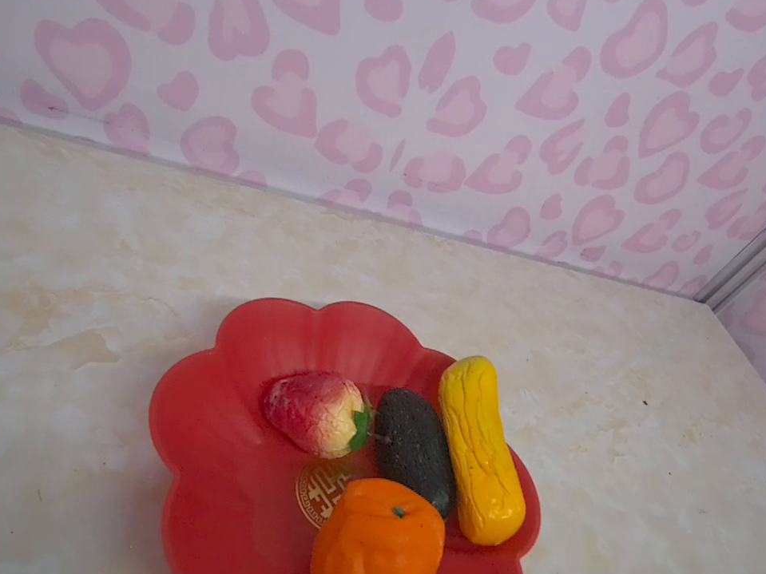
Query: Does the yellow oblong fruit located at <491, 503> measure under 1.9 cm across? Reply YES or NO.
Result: NO
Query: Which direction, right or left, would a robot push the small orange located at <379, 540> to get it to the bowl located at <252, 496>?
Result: left
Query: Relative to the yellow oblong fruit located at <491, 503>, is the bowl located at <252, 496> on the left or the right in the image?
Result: left
